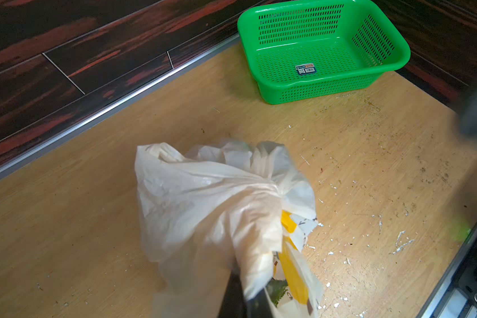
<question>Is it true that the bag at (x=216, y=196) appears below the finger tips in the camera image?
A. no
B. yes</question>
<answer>A. no</answer>
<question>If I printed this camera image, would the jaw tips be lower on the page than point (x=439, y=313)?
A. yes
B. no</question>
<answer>B. no</answer>
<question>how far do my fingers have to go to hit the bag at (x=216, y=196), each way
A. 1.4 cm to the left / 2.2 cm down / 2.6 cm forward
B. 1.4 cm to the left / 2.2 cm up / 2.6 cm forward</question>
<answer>B. 1.4 cm to the left / 2.2 cm up / 2.6 cm forward</answer>
